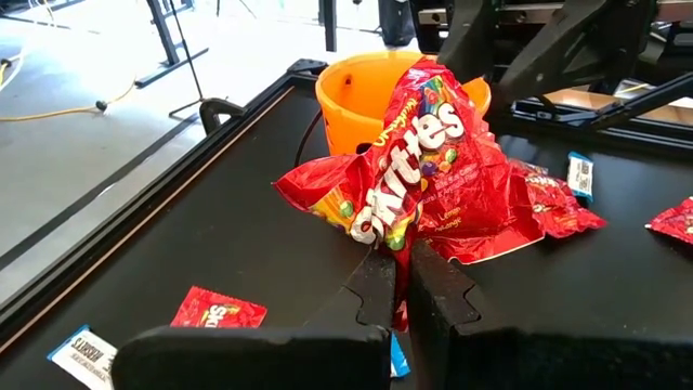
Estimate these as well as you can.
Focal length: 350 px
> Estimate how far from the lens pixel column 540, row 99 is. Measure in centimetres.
55 cm
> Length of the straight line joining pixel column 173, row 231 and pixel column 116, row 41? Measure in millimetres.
3608 mm
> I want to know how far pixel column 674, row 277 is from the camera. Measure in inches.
14 in
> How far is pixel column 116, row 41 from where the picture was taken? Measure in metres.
3.11 m
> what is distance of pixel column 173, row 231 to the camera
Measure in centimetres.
40 cm
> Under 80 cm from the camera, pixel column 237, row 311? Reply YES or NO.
YES
